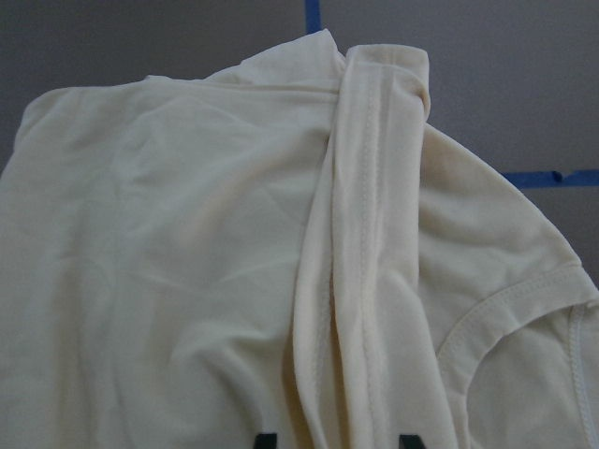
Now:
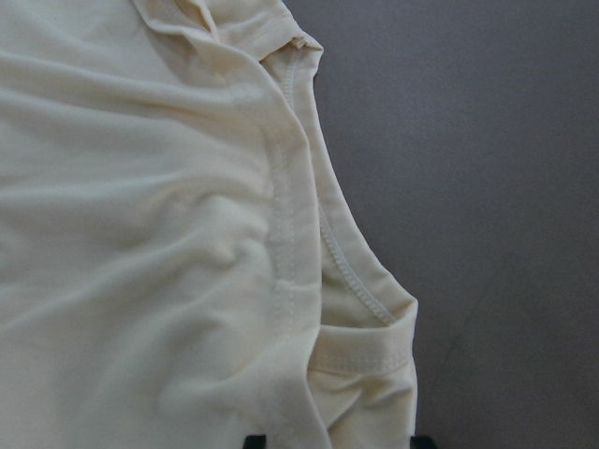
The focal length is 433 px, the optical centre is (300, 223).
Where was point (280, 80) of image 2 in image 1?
[565, 344]
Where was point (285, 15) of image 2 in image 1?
[571, 259]
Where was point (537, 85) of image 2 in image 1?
out of view
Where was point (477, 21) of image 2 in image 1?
out of view
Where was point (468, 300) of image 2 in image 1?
out of view
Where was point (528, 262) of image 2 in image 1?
out of view
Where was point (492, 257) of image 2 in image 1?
out of view
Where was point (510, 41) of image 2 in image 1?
out of view
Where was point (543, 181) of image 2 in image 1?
out of view
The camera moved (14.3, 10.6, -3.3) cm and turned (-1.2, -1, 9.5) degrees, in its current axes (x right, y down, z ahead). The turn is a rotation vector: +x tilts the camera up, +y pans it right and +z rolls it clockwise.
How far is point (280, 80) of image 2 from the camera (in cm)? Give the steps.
Same point in image 1: (565, 344)
Lens distortion: small
Corrected for the turn = (565, 344) rotated by (1.2, 1, -9.5) degrees = (590, 289)
Parallax in x = 590 - 280 = 310 px
Pixels from centre = 590 - 300 = 290 px
Depth = (focal length * move right - pixels from centre * move ahead) / parallax = (433 * 14.3 - 290 * (-3.3)) / 310 = (6191.9 - (-957)) / 310 = 7148.9 / 310 = 23.1 cm
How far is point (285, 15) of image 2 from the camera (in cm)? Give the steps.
Same point in image 1: (571, 259)
Lens distortion: small
Corrected for the turn = (571, 259) rotated by (1.2, 1, -9.5) degrees = (583, 204)
Parallax in x = 583 - 285 = 298 px
Pixels from centre = 583 - 300 = 283 px
Depth = (focal length * move right - pixels from centre * move ahead) / parallax = (433 * 14.3 - 283 * (-3.3)) / 298 = (6191.9 - (-933.9)) / 298 = 7125.8 / 298 = 23.9 cm
